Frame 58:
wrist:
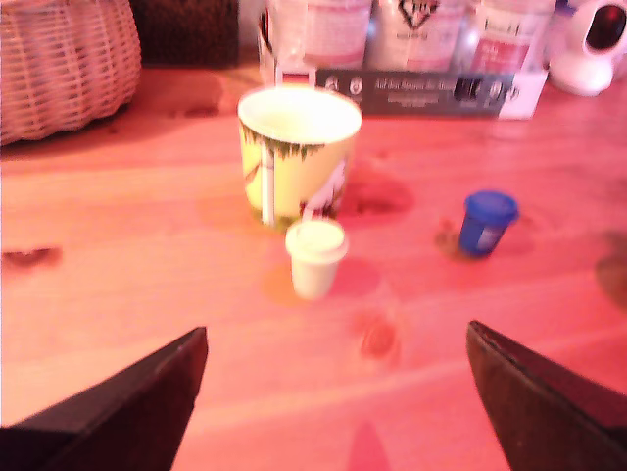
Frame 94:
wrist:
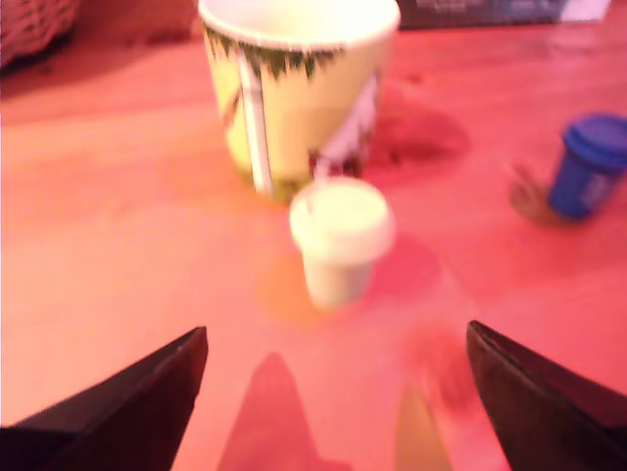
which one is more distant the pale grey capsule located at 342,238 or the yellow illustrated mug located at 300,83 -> The yellow illustrated mug
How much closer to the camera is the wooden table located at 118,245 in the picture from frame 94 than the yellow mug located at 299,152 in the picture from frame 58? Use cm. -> 7.7cm
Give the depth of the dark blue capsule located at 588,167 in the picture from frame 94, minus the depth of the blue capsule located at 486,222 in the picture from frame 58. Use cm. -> -10.2cm
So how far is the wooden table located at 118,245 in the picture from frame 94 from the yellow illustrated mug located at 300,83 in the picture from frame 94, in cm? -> 10.4cm
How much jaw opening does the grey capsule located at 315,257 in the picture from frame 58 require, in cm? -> 3.2cm
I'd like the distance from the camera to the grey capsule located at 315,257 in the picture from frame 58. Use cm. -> 24.7cm
